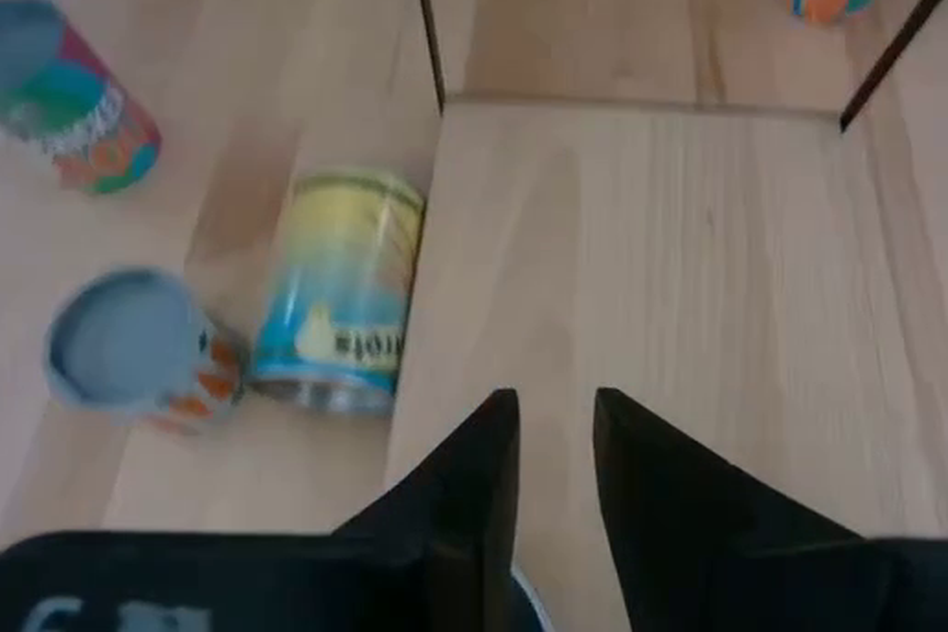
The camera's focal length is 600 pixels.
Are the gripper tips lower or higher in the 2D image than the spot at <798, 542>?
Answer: higher
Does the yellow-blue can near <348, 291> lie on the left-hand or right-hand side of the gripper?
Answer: left
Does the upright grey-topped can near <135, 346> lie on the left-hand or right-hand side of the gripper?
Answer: left
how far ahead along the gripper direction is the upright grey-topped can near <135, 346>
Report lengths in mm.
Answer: 137
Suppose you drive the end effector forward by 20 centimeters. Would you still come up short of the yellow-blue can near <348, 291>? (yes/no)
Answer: no
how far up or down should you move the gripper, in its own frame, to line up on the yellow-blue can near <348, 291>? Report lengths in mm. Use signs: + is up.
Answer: -22
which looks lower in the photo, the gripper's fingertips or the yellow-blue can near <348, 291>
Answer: the gripper's fingertips
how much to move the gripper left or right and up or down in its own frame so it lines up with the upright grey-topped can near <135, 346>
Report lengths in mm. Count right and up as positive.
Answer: -167, -47
